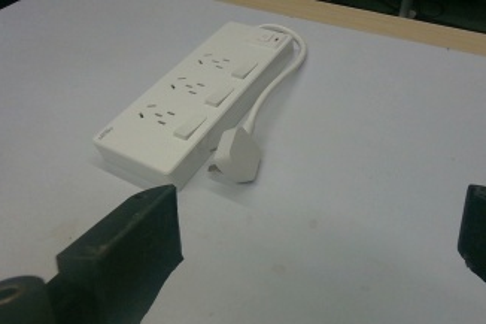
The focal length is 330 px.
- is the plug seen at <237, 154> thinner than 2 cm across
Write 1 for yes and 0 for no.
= 0
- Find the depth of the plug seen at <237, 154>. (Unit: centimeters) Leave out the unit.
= 24.7
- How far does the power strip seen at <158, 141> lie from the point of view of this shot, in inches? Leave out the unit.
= 10.4
